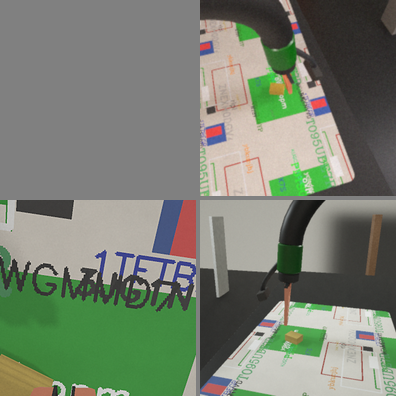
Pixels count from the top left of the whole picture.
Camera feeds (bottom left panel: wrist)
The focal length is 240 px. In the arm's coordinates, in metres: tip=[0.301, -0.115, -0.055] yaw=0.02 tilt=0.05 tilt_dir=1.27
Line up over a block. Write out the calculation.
Block: at (7, 387)
Going straight down, the gripper lands at: (71, 350)
Gap right in the picture ≈ -0.027 m
Gap up in the picture ≈ -0.007 m
Picture right, in the arm's axes = (cos(yaw), sin(yaw)) = (cos(0.02), sin(0.02)) = (1.000, 0.020)
Picture up, in the arm's axes = (-sin(yaw), cos(yaw)) = (-0.020, 1.000)
Move = gap right × picture right + gap up × picture up = -0.027 × (1.000, 0.020) + (-0.007) × (-0.020, 1.000) = (-0.027, -0.008) m
Target = tip + move = (0.301, -0.115) + (-0.027, -0.008) = (0.274, -0.123) m
Length of the move = √((-0.027)² + (-0.008)²) = 0.028 m
Lined up before the move (within 0.02 m)? 0.028 ≥ 0.02, so no
